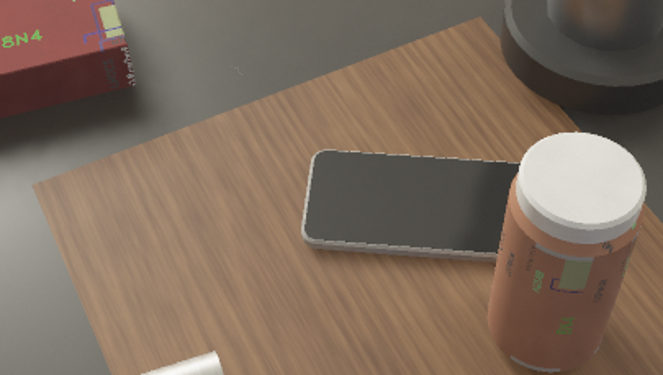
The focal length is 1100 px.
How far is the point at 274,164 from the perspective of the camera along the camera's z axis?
70.1cm

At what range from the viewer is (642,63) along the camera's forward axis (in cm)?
70.4

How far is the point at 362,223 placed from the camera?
66.1 centimetres

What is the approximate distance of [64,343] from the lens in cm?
62.1

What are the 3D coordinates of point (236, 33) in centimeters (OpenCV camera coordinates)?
(-6.8, -11.0, 77.7)

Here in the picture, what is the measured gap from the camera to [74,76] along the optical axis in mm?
721

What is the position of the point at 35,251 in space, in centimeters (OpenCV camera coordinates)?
(-18.0, 3.9, 66.1)

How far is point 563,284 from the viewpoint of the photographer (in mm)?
533

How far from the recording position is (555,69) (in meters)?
0.705

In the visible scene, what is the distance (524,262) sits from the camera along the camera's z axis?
0.538 m

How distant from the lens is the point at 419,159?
27.21 inches
